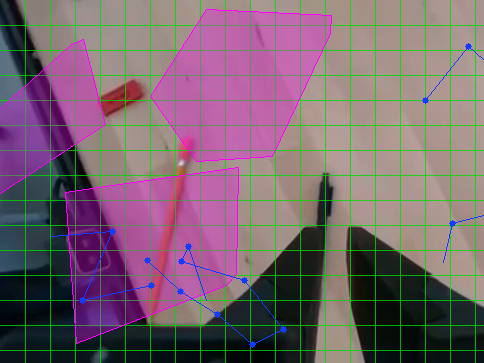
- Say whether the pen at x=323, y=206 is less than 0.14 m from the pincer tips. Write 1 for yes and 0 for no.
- 0
